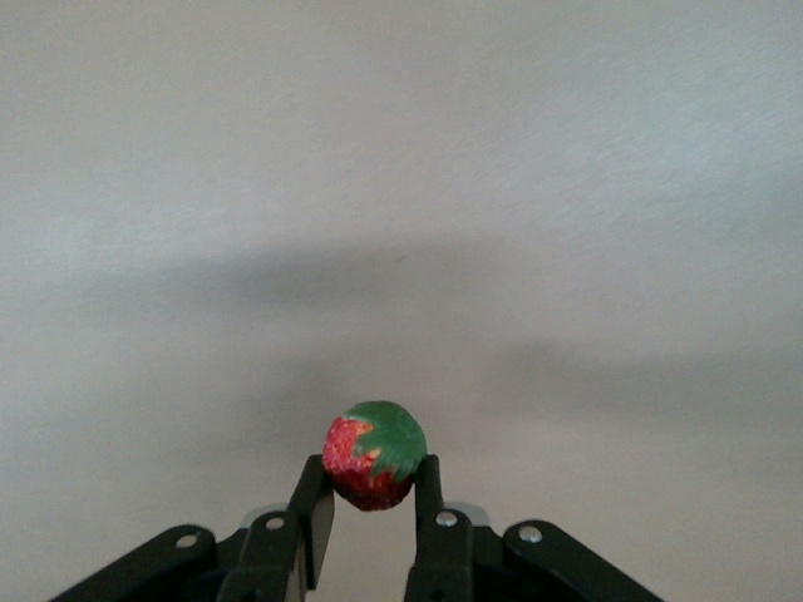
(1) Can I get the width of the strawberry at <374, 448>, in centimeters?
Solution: About 2.8 cm
